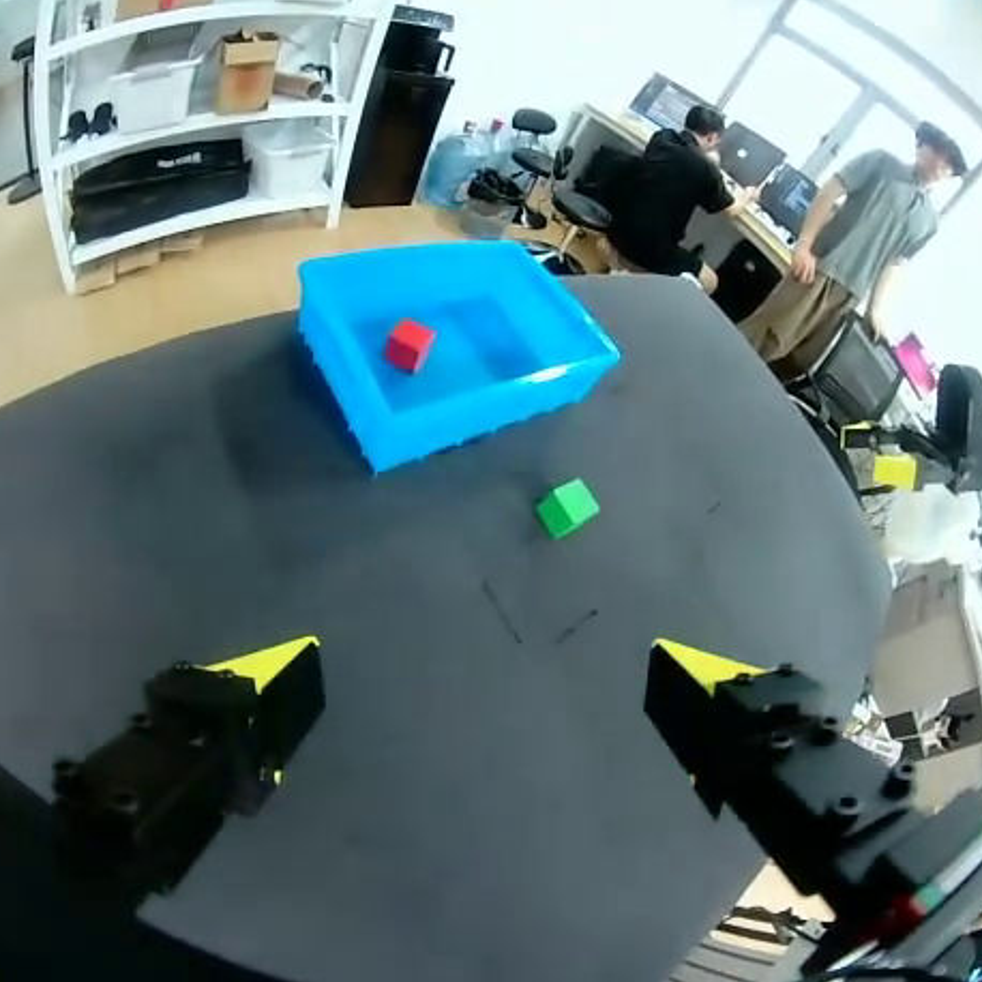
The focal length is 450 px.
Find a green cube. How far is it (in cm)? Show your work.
Position in the image: (567, 509)
Edge pixels: (542, 526), (589, 491)
Span in the image = √((589 - 542)² + (526 - 491)²) = 59 px
Real span ≈ 4.3 cm
Depth = focal length · real span / span in the image = 450 · 4.3 / 59 = 32.8 cm
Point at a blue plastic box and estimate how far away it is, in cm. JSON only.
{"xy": [464, 419], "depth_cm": 30.8}
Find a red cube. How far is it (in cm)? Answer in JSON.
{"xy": [408, 344], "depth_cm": 33.9}
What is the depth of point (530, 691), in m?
0.273
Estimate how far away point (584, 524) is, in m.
0.354
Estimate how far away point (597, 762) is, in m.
0.260
